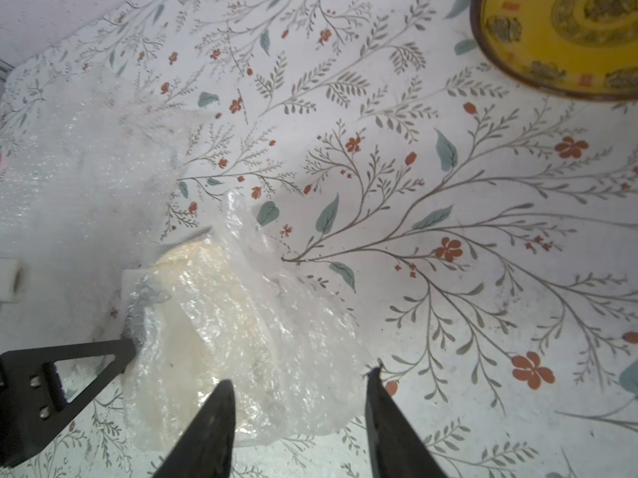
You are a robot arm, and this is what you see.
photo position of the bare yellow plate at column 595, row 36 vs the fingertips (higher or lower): higher
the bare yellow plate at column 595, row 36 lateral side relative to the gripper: right
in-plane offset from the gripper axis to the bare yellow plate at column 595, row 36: right by 17.6 cm and up by 10.7 cm
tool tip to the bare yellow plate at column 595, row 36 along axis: 14.6 cm
